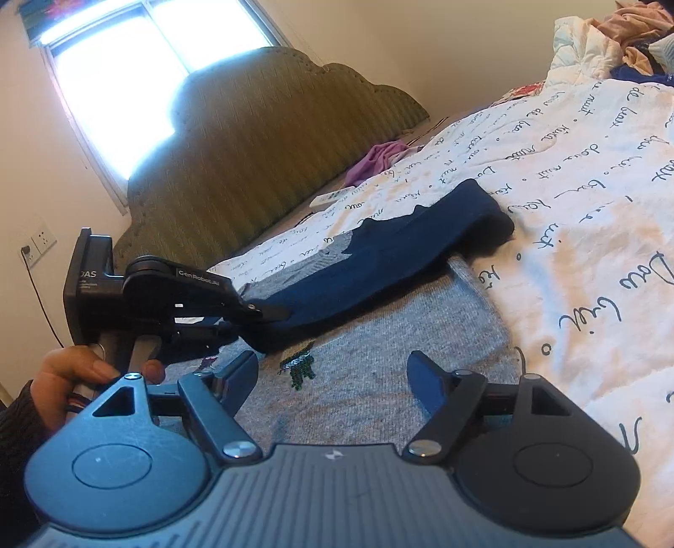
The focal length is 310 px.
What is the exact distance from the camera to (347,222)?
46.2 centimetres

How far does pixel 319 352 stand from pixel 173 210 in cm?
102.2

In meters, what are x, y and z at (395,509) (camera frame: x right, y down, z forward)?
(0.010, 0.036, 0.040)

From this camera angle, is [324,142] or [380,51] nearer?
[324,142]

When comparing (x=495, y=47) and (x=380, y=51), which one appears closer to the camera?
(x=495, y=47)

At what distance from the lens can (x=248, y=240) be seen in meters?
1.171

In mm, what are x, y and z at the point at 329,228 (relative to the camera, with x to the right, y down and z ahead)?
(-8, -87, 490)

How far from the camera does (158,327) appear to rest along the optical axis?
0.208 meters

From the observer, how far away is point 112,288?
176 millimetres

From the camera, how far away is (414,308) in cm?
19.8

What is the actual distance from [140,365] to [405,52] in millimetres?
2161

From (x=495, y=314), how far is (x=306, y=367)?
5.16 inches

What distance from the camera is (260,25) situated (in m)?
1.220

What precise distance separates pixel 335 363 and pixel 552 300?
0.447ft

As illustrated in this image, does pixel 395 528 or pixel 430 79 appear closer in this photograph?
pixel 395 528

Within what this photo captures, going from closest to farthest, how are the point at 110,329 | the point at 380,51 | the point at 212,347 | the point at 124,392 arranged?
1. the point at 124,392
2. the point at 110,329
3. the point at 212,347
4. the point at 380,51

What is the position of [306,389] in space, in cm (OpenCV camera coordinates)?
(-1.8, 6.8, 19.4)

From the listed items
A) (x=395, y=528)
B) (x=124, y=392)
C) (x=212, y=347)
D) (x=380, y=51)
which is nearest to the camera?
(x=395, y=528)

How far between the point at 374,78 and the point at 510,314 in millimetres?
1943

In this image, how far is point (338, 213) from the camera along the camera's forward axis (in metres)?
0.533

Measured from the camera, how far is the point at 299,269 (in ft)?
1.337

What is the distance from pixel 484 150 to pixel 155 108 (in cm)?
128.5

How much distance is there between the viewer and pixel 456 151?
0.451 meters
